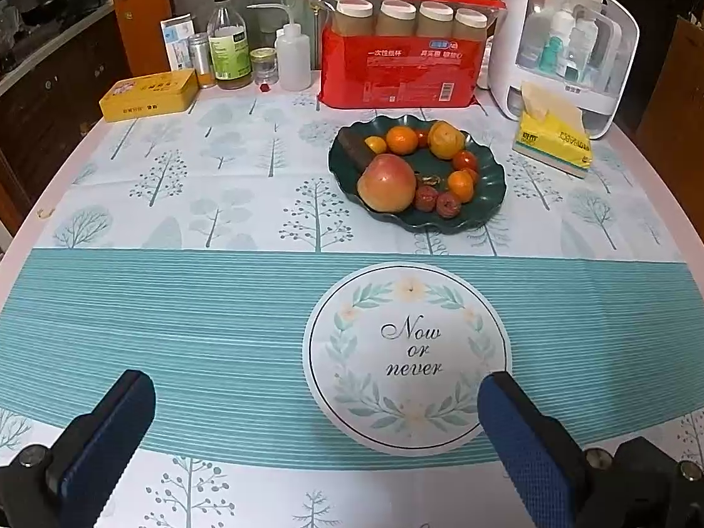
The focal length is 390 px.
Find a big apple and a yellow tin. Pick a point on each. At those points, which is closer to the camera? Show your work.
Big apple: pixel (387, 184), depth ~ 40.3 cm
Yellow tin: pixel (148, 95), depth ~ 62.1 cm
Comparison: 40.3 < 62.1
Closer: big apple
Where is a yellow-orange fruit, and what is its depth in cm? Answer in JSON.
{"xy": [446, 140], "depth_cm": 49.2}
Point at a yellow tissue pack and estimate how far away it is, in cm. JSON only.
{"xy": [553, 142], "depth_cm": 50.2}
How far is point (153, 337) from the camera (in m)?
0.362
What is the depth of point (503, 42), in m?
0.542
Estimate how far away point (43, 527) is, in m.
0.046
